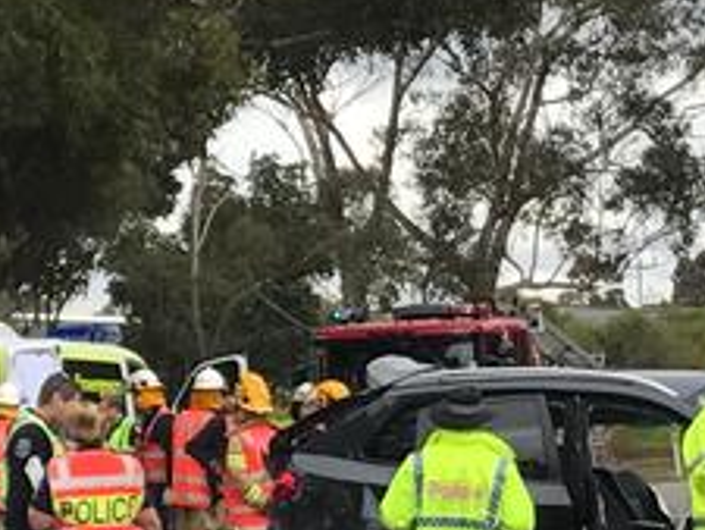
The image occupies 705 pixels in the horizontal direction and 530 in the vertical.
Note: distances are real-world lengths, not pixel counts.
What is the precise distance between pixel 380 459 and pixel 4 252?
19636 mm

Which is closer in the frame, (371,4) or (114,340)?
(114,340)

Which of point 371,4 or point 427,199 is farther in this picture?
point 427,199

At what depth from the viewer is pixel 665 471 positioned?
467 inches

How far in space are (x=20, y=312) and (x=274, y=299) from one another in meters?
14.0

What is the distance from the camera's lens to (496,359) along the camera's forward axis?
20799 millimetres

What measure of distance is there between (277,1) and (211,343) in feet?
81.0

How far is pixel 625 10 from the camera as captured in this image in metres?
42.4

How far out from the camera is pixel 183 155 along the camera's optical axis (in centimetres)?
2878

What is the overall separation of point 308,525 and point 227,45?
1599 cm

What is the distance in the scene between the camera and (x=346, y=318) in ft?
75.9

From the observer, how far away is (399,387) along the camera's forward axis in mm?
12226

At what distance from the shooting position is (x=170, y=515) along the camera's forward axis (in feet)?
54.6

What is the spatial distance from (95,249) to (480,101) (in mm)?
11419

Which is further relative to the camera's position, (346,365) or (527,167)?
(527,167)

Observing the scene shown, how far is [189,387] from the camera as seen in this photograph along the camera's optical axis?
1664cm

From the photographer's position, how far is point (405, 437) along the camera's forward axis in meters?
12.1

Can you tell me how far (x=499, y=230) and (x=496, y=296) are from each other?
6.39 ft

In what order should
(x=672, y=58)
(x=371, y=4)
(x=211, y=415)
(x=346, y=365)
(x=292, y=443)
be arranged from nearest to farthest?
(x=292, y=443) < (x=211, y=415) < (x=346, y=365) < (x=371, y=4) < (x=672, y=58)

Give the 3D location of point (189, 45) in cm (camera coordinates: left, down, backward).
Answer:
(189, -255, -2709)

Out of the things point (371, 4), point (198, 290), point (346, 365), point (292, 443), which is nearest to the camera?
point (292, 443)

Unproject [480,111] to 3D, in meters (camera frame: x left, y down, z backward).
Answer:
(-2.46, -2.94, -44.17)

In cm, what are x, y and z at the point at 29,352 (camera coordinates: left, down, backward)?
(259, 71, -1879)
